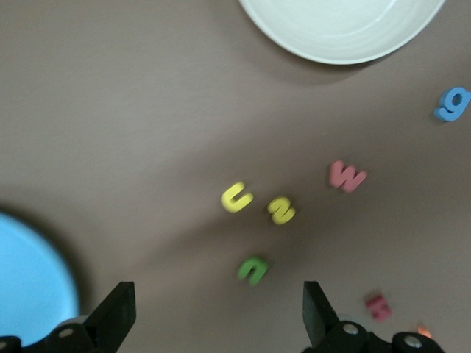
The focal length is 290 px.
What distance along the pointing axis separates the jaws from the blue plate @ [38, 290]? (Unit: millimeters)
104
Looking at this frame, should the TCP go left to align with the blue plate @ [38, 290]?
Yes
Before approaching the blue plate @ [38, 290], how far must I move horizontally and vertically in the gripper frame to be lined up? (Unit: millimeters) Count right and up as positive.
(-182, -55)
